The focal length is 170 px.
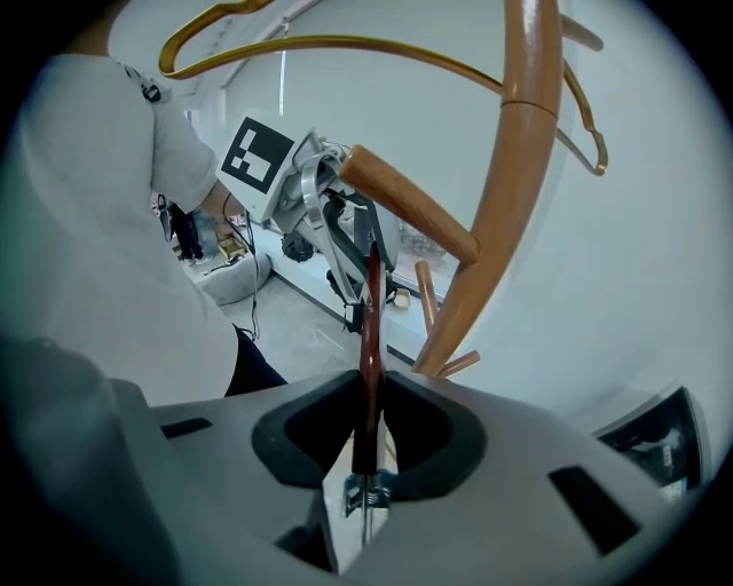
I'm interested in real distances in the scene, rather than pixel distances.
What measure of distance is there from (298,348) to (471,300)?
141.9 centimetres

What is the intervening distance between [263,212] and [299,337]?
4.603 feet

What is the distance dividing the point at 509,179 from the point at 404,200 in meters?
0.057

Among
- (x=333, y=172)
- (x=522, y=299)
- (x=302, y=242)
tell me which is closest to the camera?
(x=333, y=172)

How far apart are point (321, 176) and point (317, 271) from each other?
4.496 ft

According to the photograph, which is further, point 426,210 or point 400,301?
point 400,301

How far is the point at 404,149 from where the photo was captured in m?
0.723

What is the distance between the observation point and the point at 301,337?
1.369 meters

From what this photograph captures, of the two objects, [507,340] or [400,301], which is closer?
[507,340]

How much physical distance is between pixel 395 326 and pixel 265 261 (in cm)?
160.3

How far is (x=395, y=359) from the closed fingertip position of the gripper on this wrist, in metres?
1.224

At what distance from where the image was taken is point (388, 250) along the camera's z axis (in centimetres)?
16.2

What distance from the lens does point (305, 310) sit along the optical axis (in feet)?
5.146

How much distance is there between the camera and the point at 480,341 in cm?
74.3

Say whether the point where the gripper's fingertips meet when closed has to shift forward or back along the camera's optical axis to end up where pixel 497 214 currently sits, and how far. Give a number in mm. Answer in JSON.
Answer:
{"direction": "back", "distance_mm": 30}

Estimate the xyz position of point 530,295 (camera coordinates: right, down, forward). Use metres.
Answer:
(0.608, 0.024, 0.511)

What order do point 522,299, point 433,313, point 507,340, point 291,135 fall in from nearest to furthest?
point 291,135 < point 433,313 < point 522,299 < point 507,340

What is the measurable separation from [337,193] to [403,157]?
85.3 centimetres

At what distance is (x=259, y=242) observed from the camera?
1878 mm

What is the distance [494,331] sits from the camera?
670mm

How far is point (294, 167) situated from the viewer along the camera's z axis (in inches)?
5.01

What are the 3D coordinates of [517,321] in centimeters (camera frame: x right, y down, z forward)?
(61.4, 13.2, 58.4)

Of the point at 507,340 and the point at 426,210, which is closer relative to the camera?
the point at 426,210

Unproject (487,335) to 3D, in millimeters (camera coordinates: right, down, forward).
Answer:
(550, 217, 701)

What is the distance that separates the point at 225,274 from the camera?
1347mm

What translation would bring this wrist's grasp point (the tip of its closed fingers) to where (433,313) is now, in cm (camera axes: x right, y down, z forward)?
(8.0, -2.6, 8.2)

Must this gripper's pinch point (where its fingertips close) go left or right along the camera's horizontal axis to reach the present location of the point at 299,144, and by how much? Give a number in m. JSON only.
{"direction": "left", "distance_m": 0.052}
